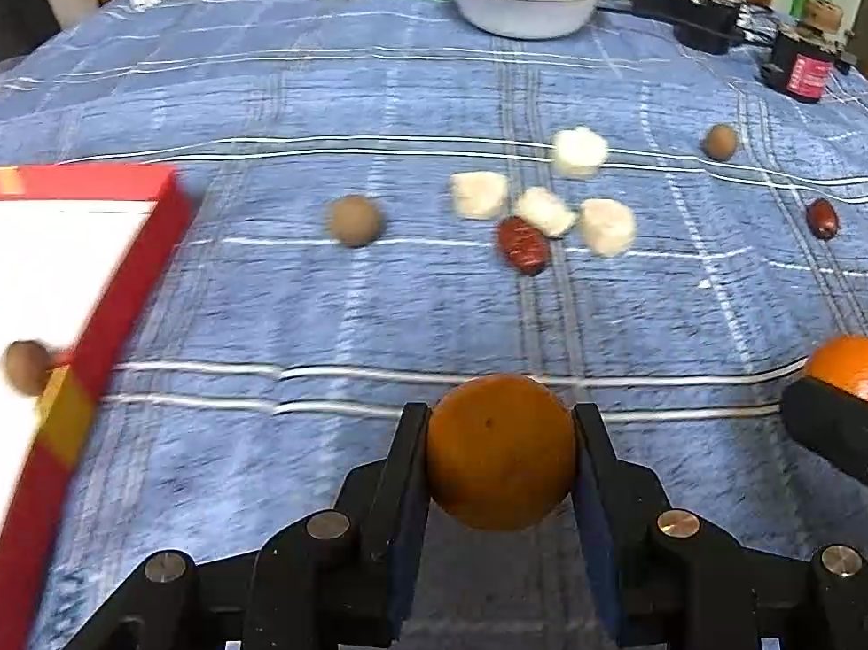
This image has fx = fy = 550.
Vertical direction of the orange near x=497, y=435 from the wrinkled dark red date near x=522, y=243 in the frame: down
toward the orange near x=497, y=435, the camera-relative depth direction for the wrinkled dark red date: closer
